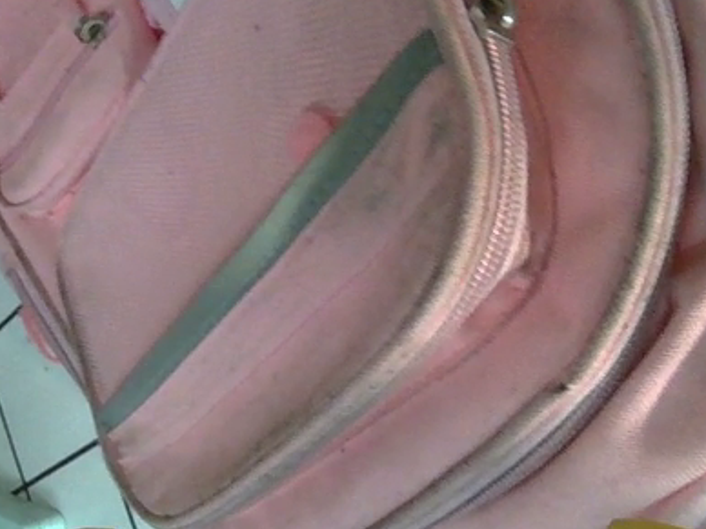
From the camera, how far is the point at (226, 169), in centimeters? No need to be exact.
Roughly 22 cm.
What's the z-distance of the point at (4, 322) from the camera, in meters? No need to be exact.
Roughly 0.46 m.
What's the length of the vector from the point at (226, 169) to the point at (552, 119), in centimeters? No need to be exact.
Roughly 10 cm.
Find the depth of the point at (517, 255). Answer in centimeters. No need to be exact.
Roughly 14 cm.
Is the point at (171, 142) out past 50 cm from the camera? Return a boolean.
False
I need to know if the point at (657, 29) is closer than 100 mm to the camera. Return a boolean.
False
